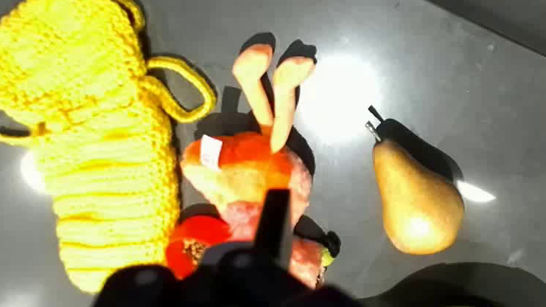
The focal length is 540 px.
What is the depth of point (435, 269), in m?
0.509
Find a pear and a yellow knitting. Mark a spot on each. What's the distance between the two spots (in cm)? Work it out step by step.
Pear: at (423, 204), depth ≈ 42.1 cm
Yellow knitting: at (60, 67), depth ≈ 43.5 cm
Offset in the image plane ≈ 31.0 cm
Depth offset = 43.5 − 42.1 = 1.4 cm
Straight-line distance = √(offset in the image plane² + depth offset²) = √(31.0² + 1.4²) = 31.0 cm
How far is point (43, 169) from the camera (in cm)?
46.6
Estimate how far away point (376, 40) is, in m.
0.436
